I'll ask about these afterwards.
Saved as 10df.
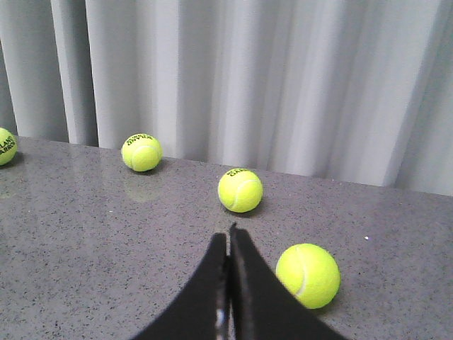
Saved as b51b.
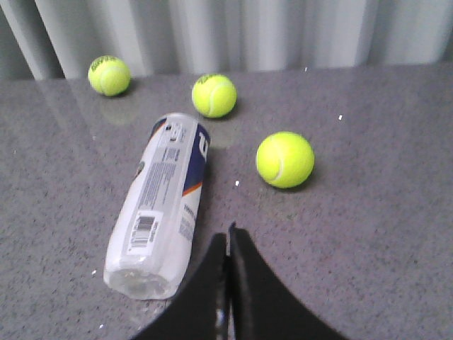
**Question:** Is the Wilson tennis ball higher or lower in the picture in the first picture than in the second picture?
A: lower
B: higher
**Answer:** A: lower

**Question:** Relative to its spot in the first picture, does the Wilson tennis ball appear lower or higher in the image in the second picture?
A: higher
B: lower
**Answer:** A: higher

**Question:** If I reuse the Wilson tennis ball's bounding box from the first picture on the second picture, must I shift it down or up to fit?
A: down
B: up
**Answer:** B: up

